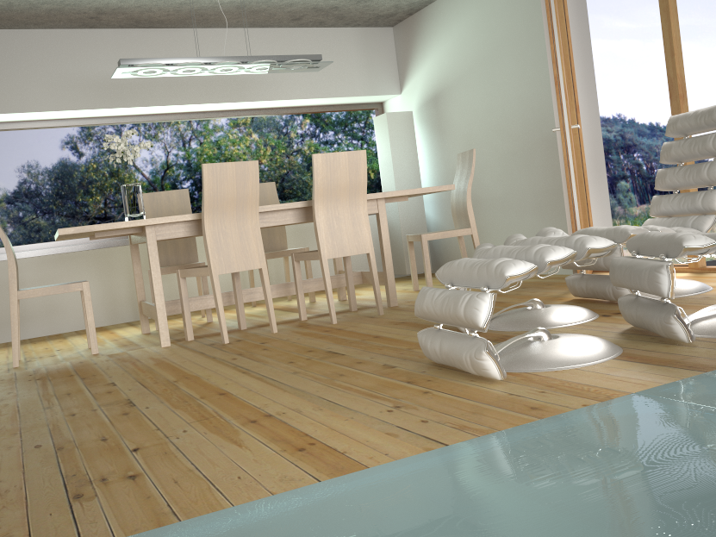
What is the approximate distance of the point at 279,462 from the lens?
1.96m

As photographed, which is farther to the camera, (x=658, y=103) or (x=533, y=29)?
(x=658, y=103)

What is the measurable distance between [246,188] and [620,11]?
17554mm

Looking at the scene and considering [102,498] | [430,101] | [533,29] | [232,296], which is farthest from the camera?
[430,101]

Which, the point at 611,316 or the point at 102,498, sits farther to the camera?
the point at 611,316

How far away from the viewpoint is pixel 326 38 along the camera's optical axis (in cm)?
717

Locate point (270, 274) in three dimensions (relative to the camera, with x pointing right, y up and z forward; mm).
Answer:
(-790, -54, 6935)

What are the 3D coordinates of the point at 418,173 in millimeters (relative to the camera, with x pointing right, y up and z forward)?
(562, 885, 7103)

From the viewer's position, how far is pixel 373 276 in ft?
15.4

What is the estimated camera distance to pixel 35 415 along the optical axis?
296 centimetres

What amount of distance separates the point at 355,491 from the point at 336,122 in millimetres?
6318

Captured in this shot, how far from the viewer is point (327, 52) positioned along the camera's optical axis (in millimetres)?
7173

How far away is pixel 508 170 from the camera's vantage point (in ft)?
20.2

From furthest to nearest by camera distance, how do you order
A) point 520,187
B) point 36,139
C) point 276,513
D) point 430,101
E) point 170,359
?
point 430,101 → point 36,139 → point 520,187 → point 170,359 → point 276,513

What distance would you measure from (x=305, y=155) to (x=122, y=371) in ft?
13.6

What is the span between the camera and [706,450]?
165 centimetres

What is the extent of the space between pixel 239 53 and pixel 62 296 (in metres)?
2.61

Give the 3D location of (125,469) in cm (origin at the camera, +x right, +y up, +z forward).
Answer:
(-63, -54, 208)

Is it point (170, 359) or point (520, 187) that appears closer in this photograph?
point (170, 359)

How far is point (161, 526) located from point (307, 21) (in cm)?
595

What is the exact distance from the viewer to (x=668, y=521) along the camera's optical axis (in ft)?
4.38

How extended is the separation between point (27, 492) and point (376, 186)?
615 cm

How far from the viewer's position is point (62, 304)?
6178 millimetres
